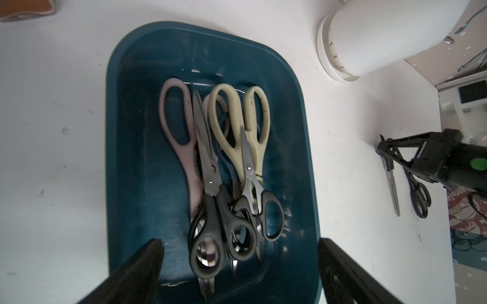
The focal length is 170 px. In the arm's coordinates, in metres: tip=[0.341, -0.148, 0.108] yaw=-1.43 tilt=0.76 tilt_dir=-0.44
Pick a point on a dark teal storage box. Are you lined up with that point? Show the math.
Dark teal storage box: at (166, 50)
Going straight down, the gripper lands at: (206, 218)
Error right in the picture ≈ -0.041 m
Error up in the picture ≈ 0.130 m
Picture right, in the arm's axes = (cos(yaw), sin(yaw)) = (cos(-1.43), sin(-1.43)) = (0.140, -0.990)
Picture up, in the arm's axes = (-sin(yaw), cos(yaw)) = (0.990, 0.140)
Move = error right × picture right + error up × picture up = -0.041 × (0.140, -0.990) + 0.130 × (0.990, 0.140) = (0.123, 0.059) m
Target = tip + move = (0.341, -0.148) + (0.123, 0.059) = (0.464, -0.089) m
Length of the move = √(0.123² + 0.059²) = 0.136 m
Lined up (within 0.02 m)? 0.136 ≥ 0.02, so no
